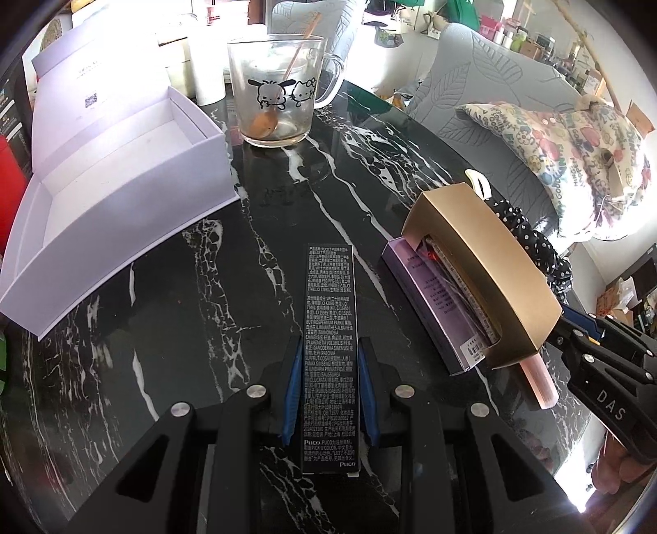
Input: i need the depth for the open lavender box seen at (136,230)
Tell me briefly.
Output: 131 mm, roughly.
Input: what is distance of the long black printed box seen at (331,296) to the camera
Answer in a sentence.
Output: It's about 124 mm away.
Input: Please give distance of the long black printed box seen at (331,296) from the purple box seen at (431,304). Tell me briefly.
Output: 57 mm or so.
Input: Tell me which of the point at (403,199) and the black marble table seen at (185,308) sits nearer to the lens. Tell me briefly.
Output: The black marble table seen at (185,308), it seems.
